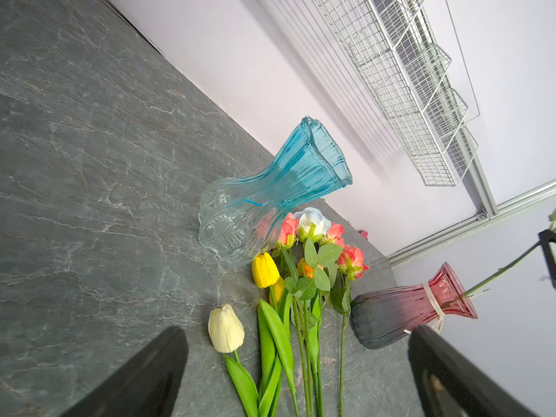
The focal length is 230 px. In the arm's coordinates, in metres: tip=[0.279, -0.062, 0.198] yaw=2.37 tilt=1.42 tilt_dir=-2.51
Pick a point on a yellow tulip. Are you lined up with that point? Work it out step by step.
Yellow tulip: pixel (225, 326)
Where the gripper would land if lowered straight down: (109, 414)
Offset right in the picture ≈ 0.063 m
Offset up in the picture ≈ 0.072 m
Picture right, in the arm's axes = (cos(yaw), sin(yaw)) = (cos(2.37), sin(2.37)) = (-0.717, 0.697)
Picture up, in the arm's axes = (-sin(yaw), cos(yaw)) = (-0.697, -0.717)
Move = offset right * picture right + offset up * picture up = 0.063 * (-0.717, 0.697) + 0.072 * (-0.697, -0.717) = (-0.095, -0.008) m
Target = tip + move = (0.279, -0.062) + (-0.095, -0.008) = (0.184, -0.070) m
Distance to move = sqrt((-0.095)^2 + (-0.008)^2) = 0.095 m
Lined up (within 0.02 m)? 0.095 >= 0.02, so no
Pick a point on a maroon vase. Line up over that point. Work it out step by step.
Maroon vase: pixel (386, 311)
Where the gripper would land if lowered straight down: (109, 414)
Offset right in the picture ≈ 0.390 m
Offset up in the picture ≈ 0.194 m
Picture right, in the arm's axes = (cos(yaw), sin(yaw)) = (cos(2.37), sin(2.37)) = (-0.717, 0.697)
Picture up, in the arm's axes = (-sin(yaw), cos(yaw)) = (-0.697, -0.717)
Move = offset right * picture right + offset up * picture up = 0.390 * (-0.717, 0.697) + 0.194 * (-0.697, -0.717) = (-0.415, 0.133) m
Target = tip + move = (0.279, -0.062) + (-0.415, 0.133) = (-0.136, 0.071) m
Distance to move = sqrt((-0.415)^2 + 0.133^2) = 0.436 m
Lined up to begin with (within 0.02 m)? 0.436 >= 0.02, so no
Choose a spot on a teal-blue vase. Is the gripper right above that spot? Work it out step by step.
Teal-blue vase: pixel (245, 206)
Where the gripper would land if lowered straight down: (109, 414)
Offset right in the picture ≈ 0.018 m
Offset up in the picture ≈ 0.167 m
Picture right, in the arm's axes = (cos(yaw), sin(yaw)) = (cos(2.37), sin(2.37)) = (-0.717, 0.697)
Picture up, in the arm's axes = (-sin(yaw), cos(yaw)) = (-0.697, -0.717)
Move = offset right * picture right + offset up * picture up = 0.018 * (-0.717, 0.697) + 0.167 * (-0.697, -0.717) = (-0.129, -0.107) m
Target = tip + move = (0.279, -0.062) + (-0.129, -0.107) = (0.150, -0.169) m
Distance to move = sqrt((-0.129)^2 + (-0.107)^2) = 0.168 m
Lined up (within 0.02 m)? 0.168 >= 0.02, so no
